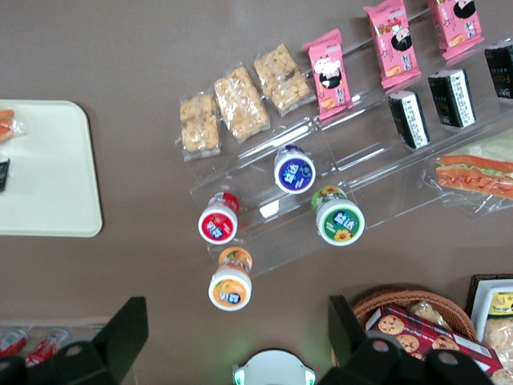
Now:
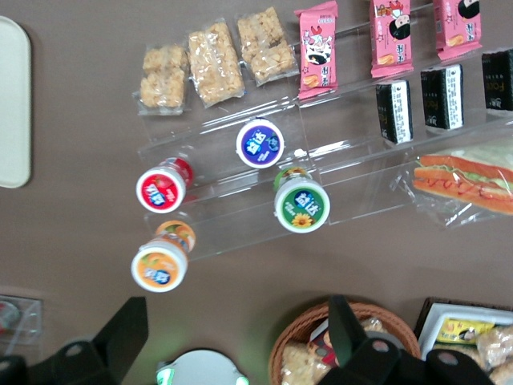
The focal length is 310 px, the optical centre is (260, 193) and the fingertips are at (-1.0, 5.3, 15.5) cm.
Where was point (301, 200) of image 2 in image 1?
[339, 218]
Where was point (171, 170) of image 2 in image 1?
[223, 207]
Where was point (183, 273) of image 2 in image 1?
[249, 293]
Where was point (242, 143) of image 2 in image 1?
[279, 175]
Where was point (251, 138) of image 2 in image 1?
[286, 170]
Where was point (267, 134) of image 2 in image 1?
[299, 164]
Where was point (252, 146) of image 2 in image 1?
[289, 176]
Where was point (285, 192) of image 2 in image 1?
[324, 214]
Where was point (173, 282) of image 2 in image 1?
[243, 301]
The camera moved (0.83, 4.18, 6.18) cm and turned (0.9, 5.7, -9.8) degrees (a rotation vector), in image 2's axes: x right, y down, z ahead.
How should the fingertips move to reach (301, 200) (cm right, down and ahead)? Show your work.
In image 1: (339, 218)
Lens distortion: small
With the camera's turn undone = (339, 218) rotated by (-0.9, -5.7, 9.8) degrees = (301, 233)
Parallax in y = 233 − 200 = 33 px
Pixels from centre = 233 − 193 = 40 px
Depth = (focal length × move down − pixels from centre × move ahead) ÷ parallax = (310 × 4.18 − 40 × 6.18) ÷ 33 = (1295.8 − 247.2) ÷ 33 = 1048.6 ÷ 33 = 31.8 cm
Right of the camera = (x − centre x) × depth ÷ focal length = (301 − 260) × 31.8 ÷ 310 = 4.2 cm
Down from the camera = (y − centre y) × depth ÷ focal length = (200 − 193) × 31.8 ÷ 310 = 0.7 cm
Offset = (right, down, depth) − fingertips = (4.2, 0.7, 31.8) − (-1.0, 5.3, 15.5) = (5.2, -4.6, 16.3) cm
Between the fingers? no
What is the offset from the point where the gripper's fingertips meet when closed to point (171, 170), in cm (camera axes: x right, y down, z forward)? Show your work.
In image 1: (223, 207)
Lens distortion: small
With the camera's turn undone = (223, 207) rotated by (-0.9, -5.7, 9.8) degrees = (189, 203)
Parallax in y = 203 − 170 = 33 px
Pixels from centre = 203 − 193 = 10 px
Depth = (focal length × move down − pixels from centre × move ahead) ÷ parallax = (310 × 4.18 − 10 × 6.18) ÷ 33 = (1295.8 − 61.8) ÷ 33 = 1234 ÷ 33 = 37.4 cm
Right of the camera = (x − centre x) × depth ÷ focal length = (171 − 260) × 37.4 ÷ 310 = -10.7 cm
Down from the camera = (y − centre y) × depth ÷ focal length = (170 − 193) × 37.4 ÷ 310 = -2.8 cm
Offset = (right, down, depth) − fingertips = (-10.7, -2.8, 37.4) − (-1.0, 5.3, 15.5) = (-9.7, -8.1, 21.9) cm
Between the fingers? no
